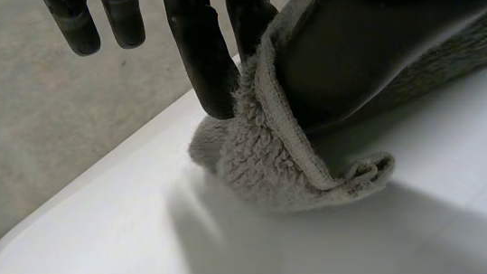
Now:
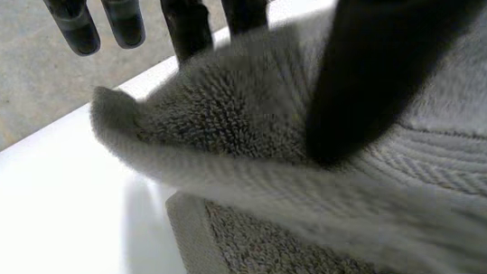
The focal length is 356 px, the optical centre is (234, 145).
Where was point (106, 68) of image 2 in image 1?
[103, 132]
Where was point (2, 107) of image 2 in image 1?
[17, 182]
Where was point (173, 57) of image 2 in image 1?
[164, 110]
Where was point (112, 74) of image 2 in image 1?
[110, 137]
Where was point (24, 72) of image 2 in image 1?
[33, 148]
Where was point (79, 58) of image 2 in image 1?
[78, 128]
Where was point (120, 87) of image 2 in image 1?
[118, 147]
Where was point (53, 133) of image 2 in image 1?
[61, 199]
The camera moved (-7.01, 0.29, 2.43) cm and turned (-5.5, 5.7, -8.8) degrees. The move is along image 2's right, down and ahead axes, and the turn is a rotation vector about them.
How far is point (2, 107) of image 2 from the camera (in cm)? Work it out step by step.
Match in image 1: (17, 182)
Lens distortion: small
Without the rotation = (17, 182) rotated by (5.5, -5.7, 8.8) degrees = (-35, 110)
Parallax in x = -35 − 2 = -37 px
Pixels from centre = -35 − 234 = -269 px
Depth = (focal length × move right − pixels from centre × move ahead) / parallax = (356 × (-7.01) − (-269) × 2.43) / (-37) = (-2495.56 − (-653.67)) / (-37) = -1841.89 / (-37) = 49.8 cm
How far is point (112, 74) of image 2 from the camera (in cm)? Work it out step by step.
Match in image 1: (110, 137)
Lens distortion: small
Without the rotation = (110, 137) rotated by (5.5, -5.7, 8.8) degrees = (73, 79)
Parallax in x = 73 − 112 = -39 px
Pixels from centre = 73 − 234 = -161 px
Depth = (focal length × move right − pixels from centre × move ahead) / parallax = (356 × (-7.01) − (-161) × 2.43) / (-39) = (-2495.56 − (-391.23)) / (-39) = -2104.33 / (-39) = 54.0 cm
